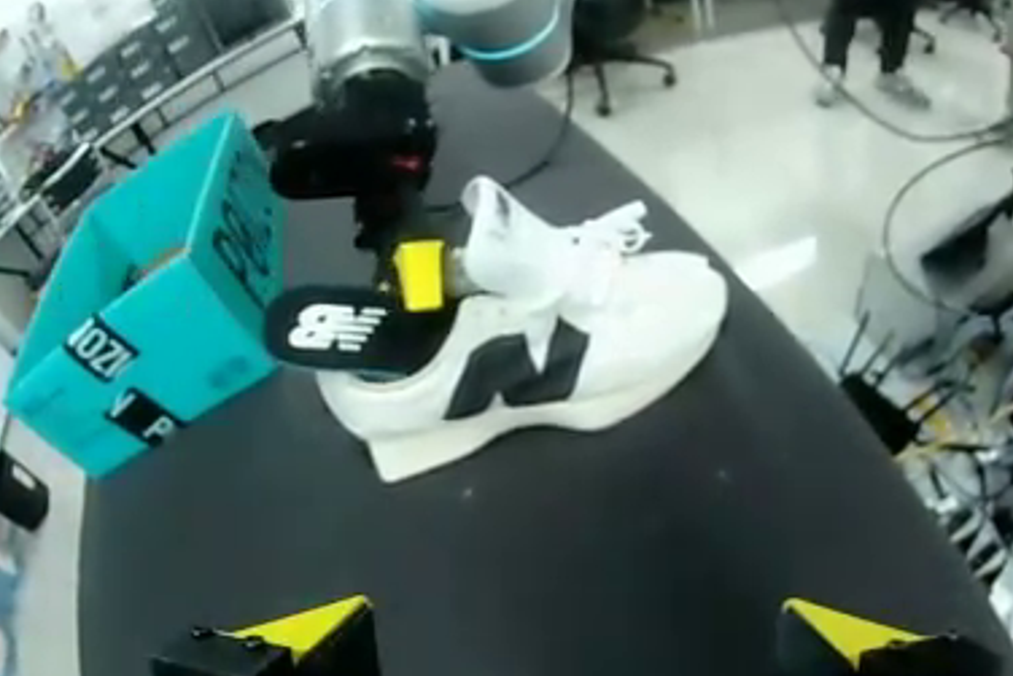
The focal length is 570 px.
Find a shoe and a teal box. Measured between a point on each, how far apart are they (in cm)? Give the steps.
Shoe: pixel (583, 329), depth ≈ 36.3 cm
Teal box: pixel (144, 329), depth ≈ 38.2 cm
Offset in the image plane ≈ 37.6 cm
Depth offset = 38.2 − 36.3 = 1.9 cm
Straight-line distance = √(offset in the image plane² + depth offset²) = √(37.6² + 1.9²) = 37.6 cm
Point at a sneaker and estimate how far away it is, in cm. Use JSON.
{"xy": [893, 82], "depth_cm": 210.6}
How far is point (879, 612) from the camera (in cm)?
28.7
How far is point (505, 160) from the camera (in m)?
0.633
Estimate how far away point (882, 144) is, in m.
1.806
